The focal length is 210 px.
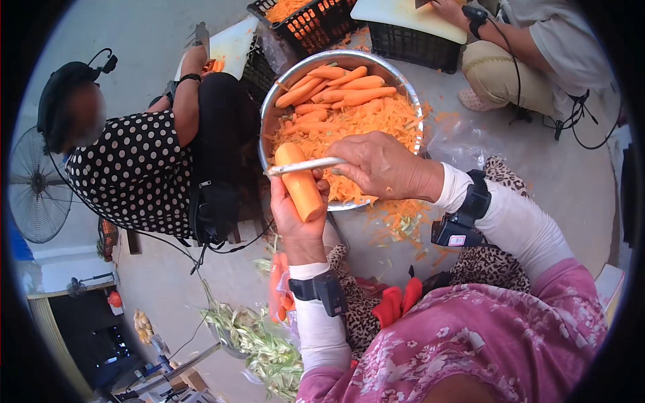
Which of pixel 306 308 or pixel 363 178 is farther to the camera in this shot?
pixel 306 308

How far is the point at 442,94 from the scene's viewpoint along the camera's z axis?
0.630 metres

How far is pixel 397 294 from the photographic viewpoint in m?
0.449

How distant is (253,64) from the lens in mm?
715

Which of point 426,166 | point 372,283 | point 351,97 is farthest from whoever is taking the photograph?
point 372,283

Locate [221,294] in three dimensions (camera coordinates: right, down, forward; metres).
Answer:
(-0.593, 0.570, 0.996)

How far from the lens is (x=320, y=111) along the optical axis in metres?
0.726

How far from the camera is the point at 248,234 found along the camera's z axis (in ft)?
2.936

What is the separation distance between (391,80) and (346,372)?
0.776 meters

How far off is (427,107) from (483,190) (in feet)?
1.949

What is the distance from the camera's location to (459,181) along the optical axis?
0.641ft

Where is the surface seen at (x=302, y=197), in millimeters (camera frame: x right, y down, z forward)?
(-29, 2, 280)

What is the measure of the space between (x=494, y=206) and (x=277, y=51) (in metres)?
0.870

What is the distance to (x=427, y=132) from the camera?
25.00 inches

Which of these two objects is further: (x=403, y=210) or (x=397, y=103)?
(x=403, y=210)

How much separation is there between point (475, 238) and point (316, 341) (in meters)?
0.281

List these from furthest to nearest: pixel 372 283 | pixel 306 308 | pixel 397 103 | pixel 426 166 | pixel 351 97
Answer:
1. pixel 372 283
2. pixel 351 97
3. pixel 397 103
4. pixel 306 308
5. pixel 426 166

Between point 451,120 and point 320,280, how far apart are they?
0.687 metres

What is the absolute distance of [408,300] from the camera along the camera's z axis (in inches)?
16.57

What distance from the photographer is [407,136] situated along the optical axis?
1.778 feet

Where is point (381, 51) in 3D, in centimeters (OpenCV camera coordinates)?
(23.1, -57.9, 64.9)

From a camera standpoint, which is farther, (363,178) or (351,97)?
(351,97)

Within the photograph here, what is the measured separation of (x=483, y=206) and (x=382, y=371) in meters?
0.224
